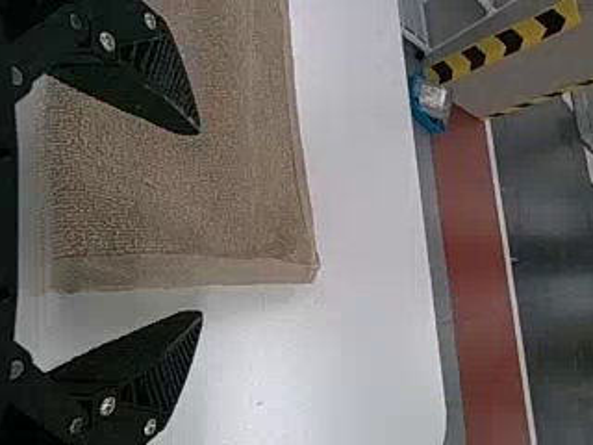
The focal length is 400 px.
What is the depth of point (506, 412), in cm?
235.6
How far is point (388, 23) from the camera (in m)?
0.46
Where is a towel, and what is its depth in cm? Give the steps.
Location: (186, 186)
Edge pixels: (29, 150), (298, 138)
Span in the image = √((298 − 29)² + (150 − 138)²) = 269 px
Actual span ≈ 15.9 cm
Distance = focal length × actual span ÷ span in the image = 400 × 15.9 ÷ 269 = 23.6 cm
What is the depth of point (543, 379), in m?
2.93
